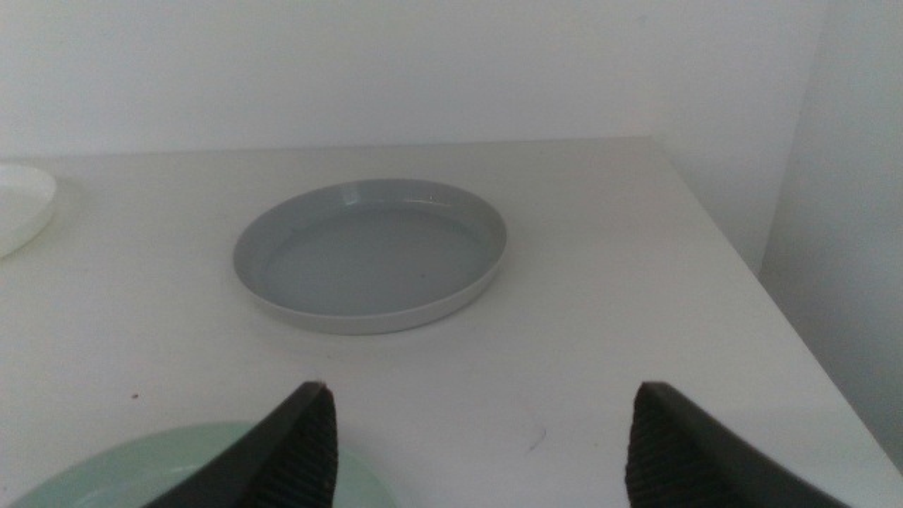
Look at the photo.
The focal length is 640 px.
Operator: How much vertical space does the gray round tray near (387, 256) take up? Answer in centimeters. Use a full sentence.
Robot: As it sits, the gray round tray near (387, 256) is 1.6 centimetres tall.
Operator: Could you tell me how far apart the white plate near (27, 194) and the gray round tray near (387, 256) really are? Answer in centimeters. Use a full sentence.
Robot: A string stretched from the white plate near (27, 194) to the gray round tray near (387, 256) would measure 32.5 centimetres.
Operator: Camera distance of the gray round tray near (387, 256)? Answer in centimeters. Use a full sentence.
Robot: Along the camera's viewing axis, the gray round tray near (387, 256) is 45.0 centimetres out.
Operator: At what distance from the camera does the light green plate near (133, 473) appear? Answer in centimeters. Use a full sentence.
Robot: The camera sees the light green plate near (133, 473) at a depth of 29.4 centimetres.
